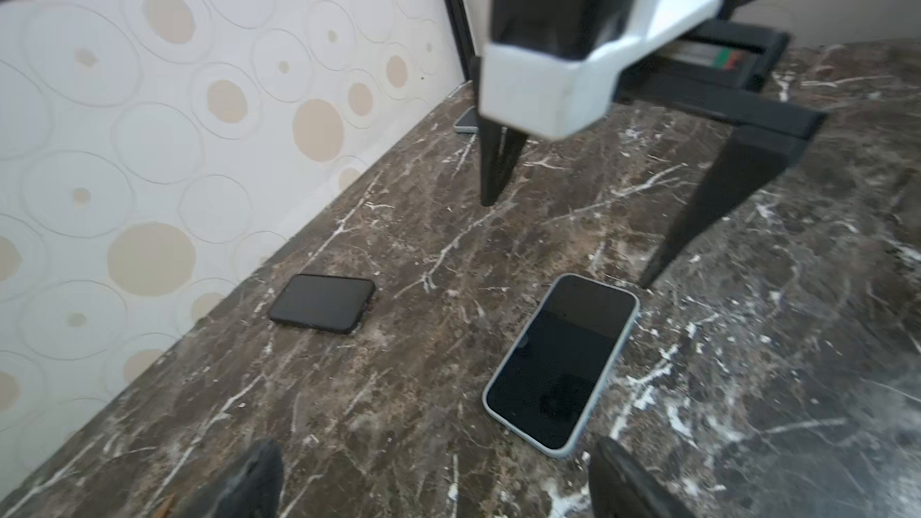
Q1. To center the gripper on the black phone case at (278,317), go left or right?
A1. Left, no doubt.

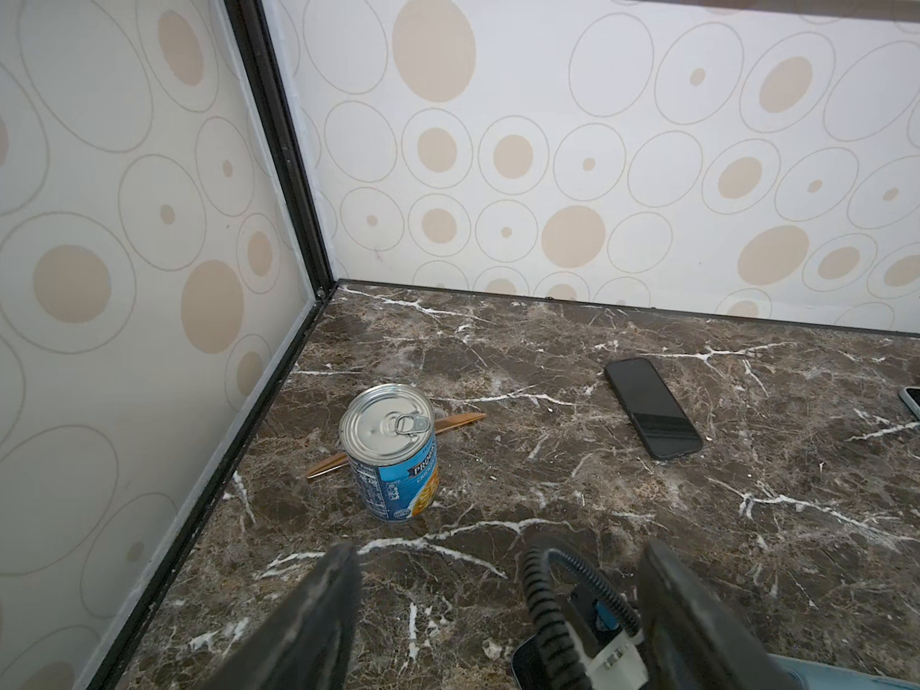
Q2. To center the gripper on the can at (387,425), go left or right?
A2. Left, no doubt.

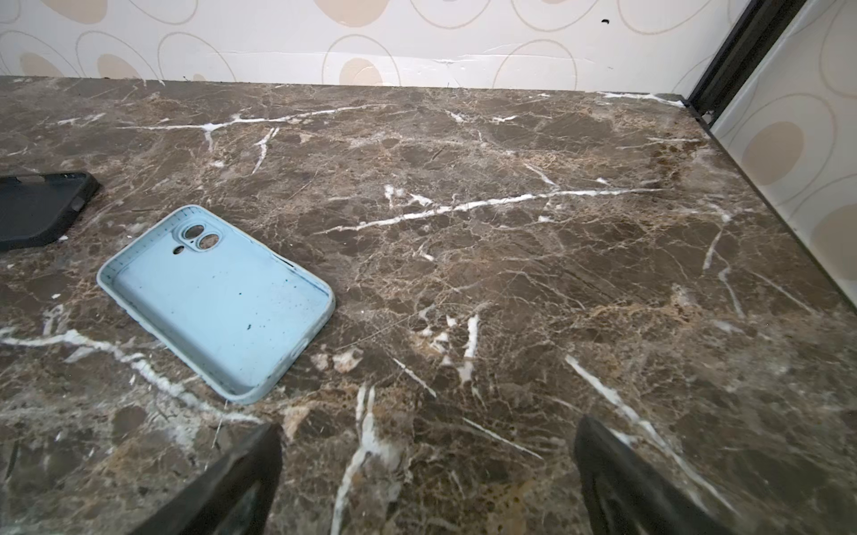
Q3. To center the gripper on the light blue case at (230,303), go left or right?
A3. Left, no doubt.

